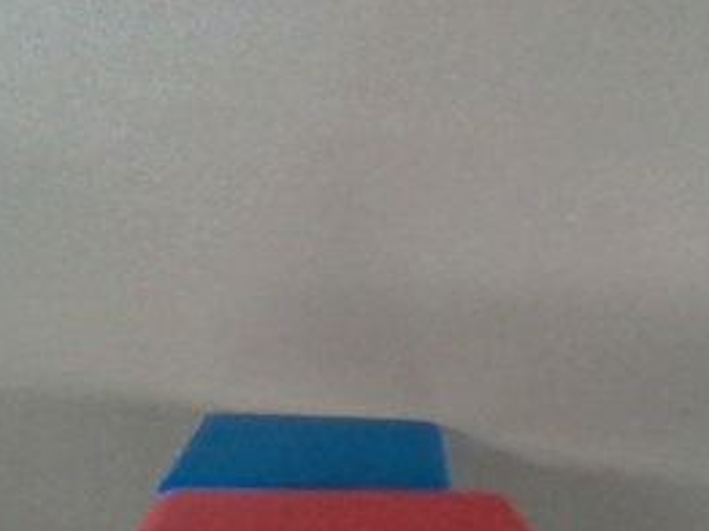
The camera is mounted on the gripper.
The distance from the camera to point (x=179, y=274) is 214 millimetres.
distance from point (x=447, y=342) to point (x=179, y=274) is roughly 56 millimetres
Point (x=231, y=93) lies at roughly 210 millimetres from the camera.
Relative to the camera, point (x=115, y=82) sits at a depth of 211 millimetres.
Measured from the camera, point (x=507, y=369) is 213 millimetres away.
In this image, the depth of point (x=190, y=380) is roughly 216 millimetres.
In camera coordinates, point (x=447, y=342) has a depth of 213 millimetres.
